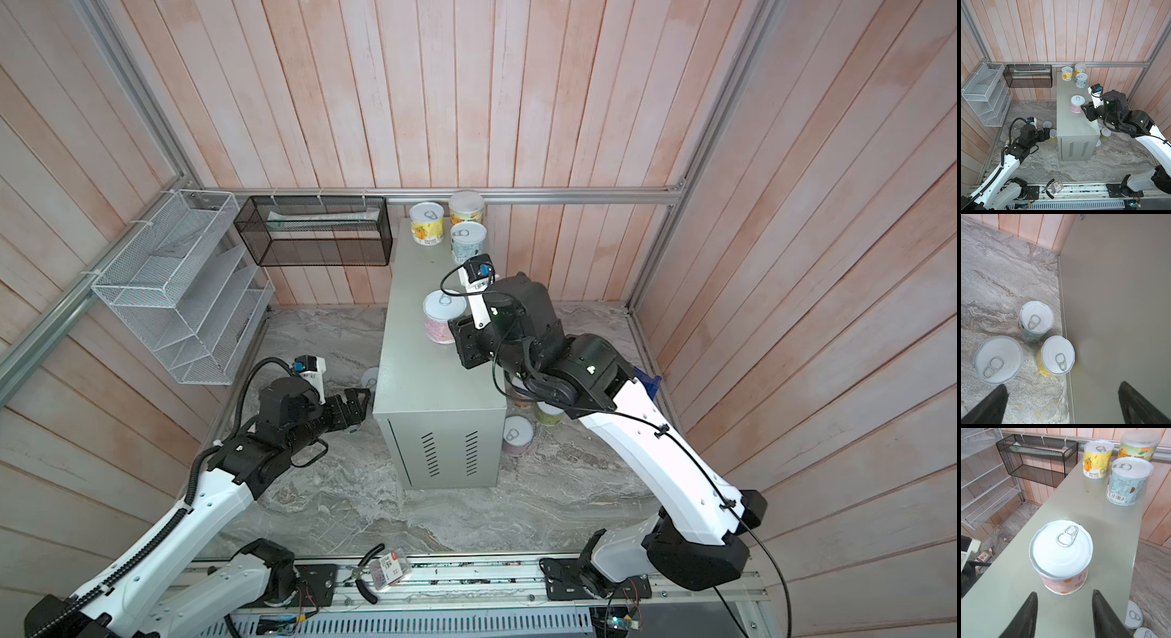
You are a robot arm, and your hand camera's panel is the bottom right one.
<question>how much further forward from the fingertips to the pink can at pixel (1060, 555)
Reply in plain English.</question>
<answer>The forward offset of the pink can at pixel (1060, 555) from the gripper's fingertips along the gripper's pointing direction is 4.3 cm.</answer>
